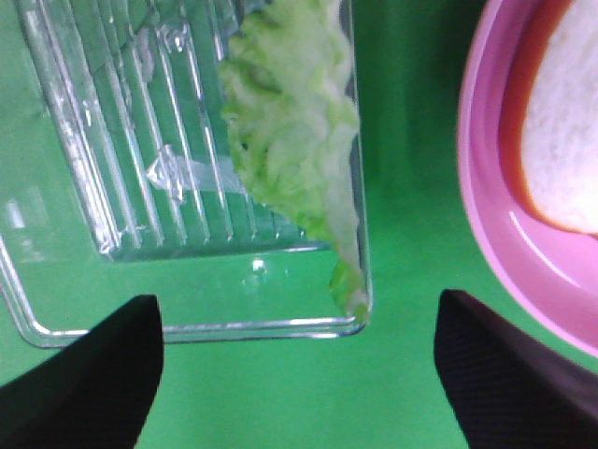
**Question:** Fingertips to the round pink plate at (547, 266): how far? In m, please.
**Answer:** 0.11 m

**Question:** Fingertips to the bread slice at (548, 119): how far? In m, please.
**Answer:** 0.10 m

